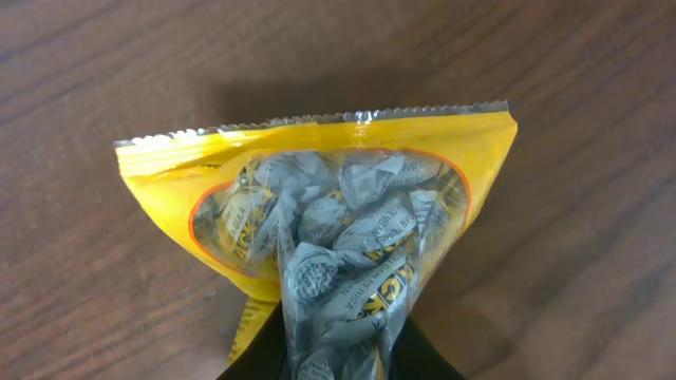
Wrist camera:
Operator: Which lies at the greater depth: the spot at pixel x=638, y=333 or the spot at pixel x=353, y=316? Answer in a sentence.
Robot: Looking at the spot at pixel x=638, y=333 and the spot at pixel x=353, y=316, the one further back is the spot at pixel x=638, y=333.
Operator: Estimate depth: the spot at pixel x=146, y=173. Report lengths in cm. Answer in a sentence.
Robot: The distance from the camera to the spot at pixel x=146, y=173 is 10.0 cm.
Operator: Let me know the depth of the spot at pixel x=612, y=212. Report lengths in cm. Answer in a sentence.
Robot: The spot at pixel x=612, y=212 has a depth from the camera of 11.6 cm.
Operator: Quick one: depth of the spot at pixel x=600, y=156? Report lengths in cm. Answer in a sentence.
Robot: From where the picture was taken, the spot at pixel x=600, y=156 is about 11.8 cm away.
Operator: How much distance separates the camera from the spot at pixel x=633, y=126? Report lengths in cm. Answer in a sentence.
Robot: In camera coordinates, the spot at pixel x=633, y=126 has a depth of 11.7 cm.
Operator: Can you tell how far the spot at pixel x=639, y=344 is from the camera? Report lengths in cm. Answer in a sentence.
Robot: The range from the camera to the spot at pixel x=639, y=344 is 11.2 cm.
